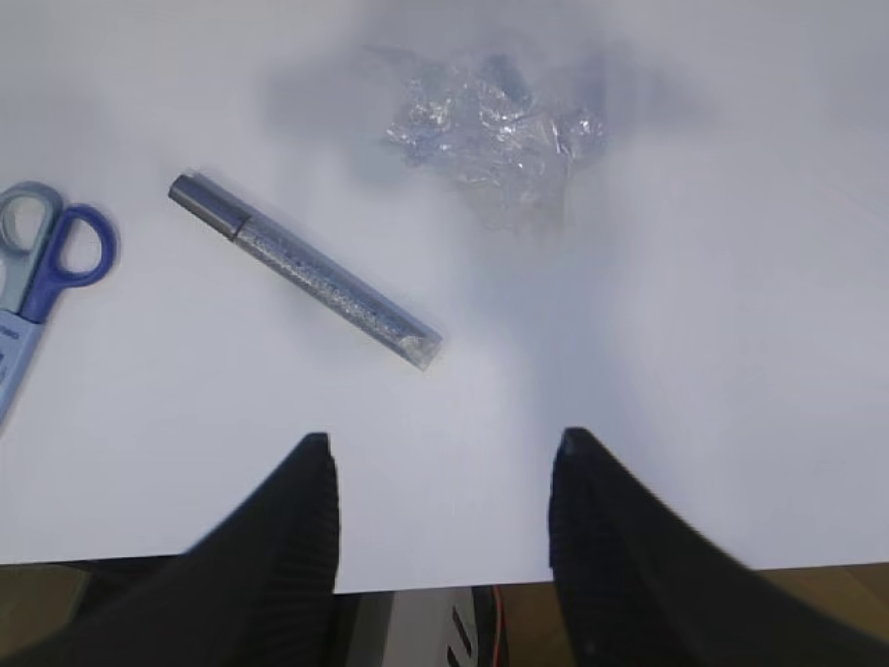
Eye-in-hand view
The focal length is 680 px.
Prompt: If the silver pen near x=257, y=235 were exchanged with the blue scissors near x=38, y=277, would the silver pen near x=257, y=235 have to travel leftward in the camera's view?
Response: yes

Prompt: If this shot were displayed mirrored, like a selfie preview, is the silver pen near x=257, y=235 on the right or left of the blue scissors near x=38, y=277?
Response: left

